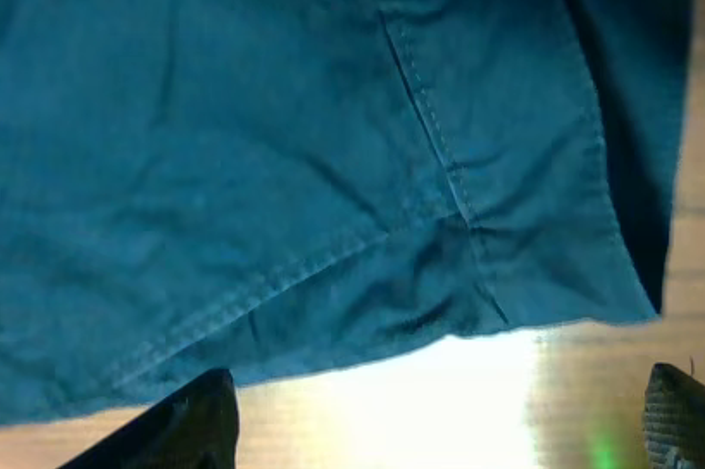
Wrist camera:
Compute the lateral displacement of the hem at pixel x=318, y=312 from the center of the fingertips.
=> Left by 39 mm
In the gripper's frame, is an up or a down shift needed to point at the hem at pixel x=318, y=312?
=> Down
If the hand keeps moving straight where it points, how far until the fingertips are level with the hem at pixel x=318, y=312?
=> Roughly 82 mm
